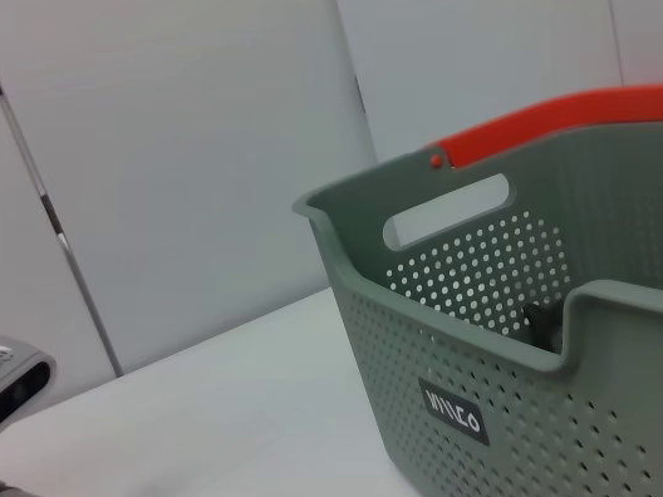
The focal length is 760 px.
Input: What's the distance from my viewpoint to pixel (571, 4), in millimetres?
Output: 585 mm
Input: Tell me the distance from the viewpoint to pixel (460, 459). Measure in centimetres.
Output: 39.1 cm
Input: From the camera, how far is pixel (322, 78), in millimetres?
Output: 893 mm
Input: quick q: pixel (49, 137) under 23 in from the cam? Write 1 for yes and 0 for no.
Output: 0
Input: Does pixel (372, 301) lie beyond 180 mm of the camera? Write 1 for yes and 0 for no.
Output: 1
